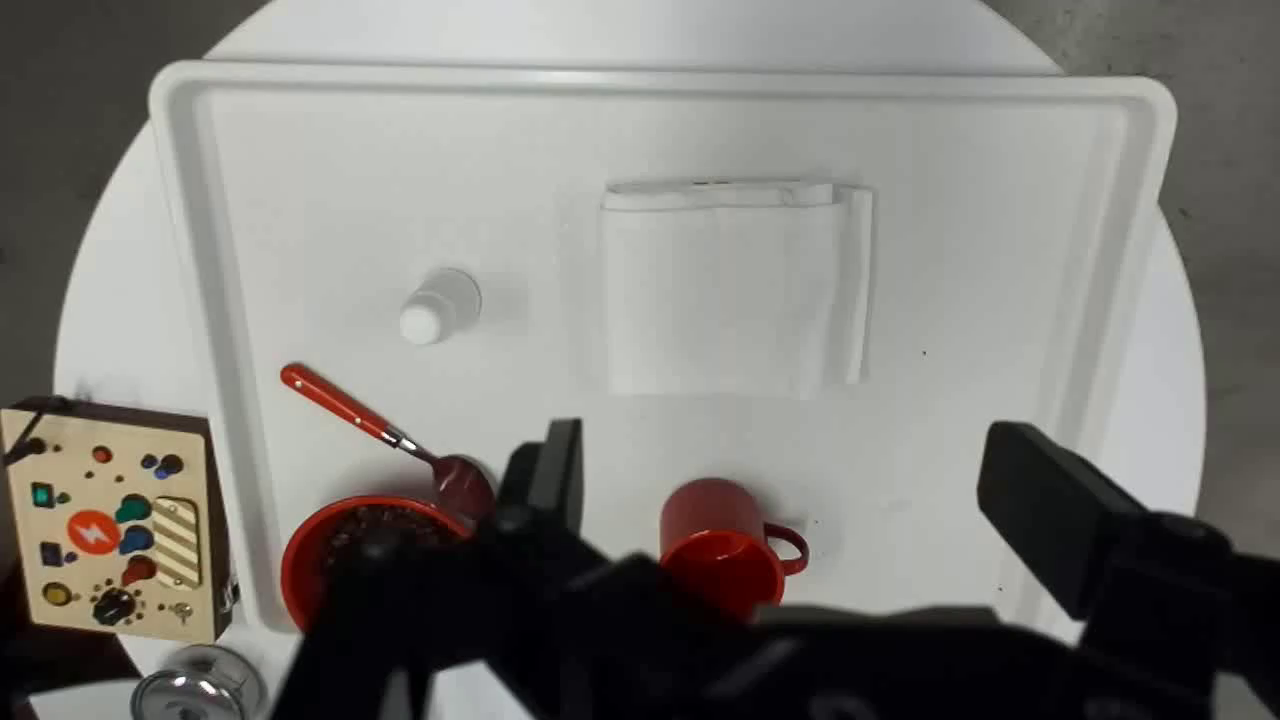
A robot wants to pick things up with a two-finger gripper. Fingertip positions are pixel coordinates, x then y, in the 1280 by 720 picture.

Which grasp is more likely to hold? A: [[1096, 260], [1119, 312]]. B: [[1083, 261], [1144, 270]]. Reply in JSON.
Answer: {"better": "B", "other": "too_narrow"}

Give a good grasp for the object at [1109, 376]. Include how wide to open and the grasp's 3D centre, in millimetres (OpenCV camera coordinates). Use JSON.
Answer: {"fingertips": [[1058, 286], [1155, 293]], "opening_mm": 68, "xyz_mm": [323, -49, 510]}

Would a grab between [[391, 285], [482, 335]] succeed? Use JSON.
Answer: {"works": true}

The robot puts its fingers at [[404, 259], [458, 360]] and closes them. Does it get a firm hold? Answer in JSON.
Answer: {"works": true}

